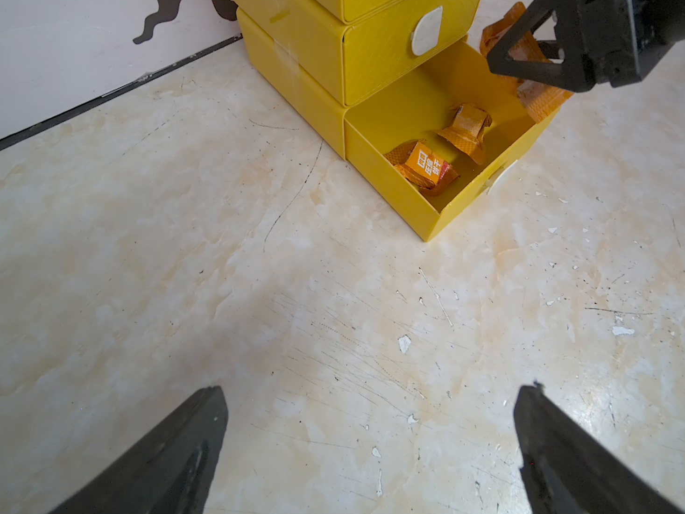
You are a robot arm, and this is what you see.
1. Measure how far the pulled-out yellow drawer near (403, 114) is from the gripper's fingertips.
Distance is 35.6 cm.
